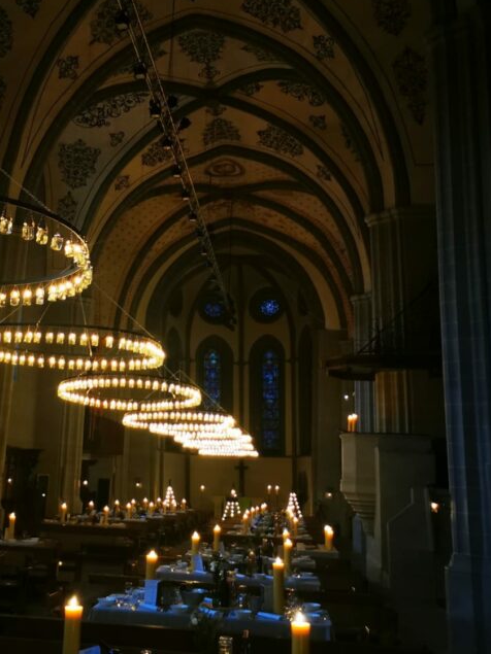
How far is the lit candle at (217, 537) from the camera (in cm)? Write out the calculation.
Endpoints: (217, 524), (215, 551)
Real size ≈ 37.0 cm
Size in the image = √((217 - 215)² + (551 - 524)²) = 27 px
Focal length ≈ 690 px
Depth = focal length · real size / size in the image = 690 · 37.0 / 27 = 945.6 cm
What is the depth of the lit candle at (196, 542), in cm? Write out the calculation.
Endpoints: (195, 530), (195, 555)
Real size ≈ 27.4 cm
Size in the image = 555 - 530 = 25 px
Depth = focal length · real size / size in the image = 690 · 27.4 / 25 = 756.2 cm
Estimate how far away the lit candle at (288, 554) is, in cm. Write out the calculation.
Endpoints: (288, 537), (288, 571)
Real size ≈ 37.3 cm
Size in the image = 571 - 537 = 34 px
Depth = focal length · real size / size in the image = 690 · 37.3 / 34 = 757.0 cm
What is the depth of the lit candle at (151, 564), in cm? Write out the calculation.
Endpoints: (152, 549), (151, 579)
Real size ≈ 25.7 cm
Size in the image = √((152 - 151)² + (579 - 549)²) = 30 px
Depth = focal length · real size / size in the image = 690 · 25.7 / 30 = 591.1 cm
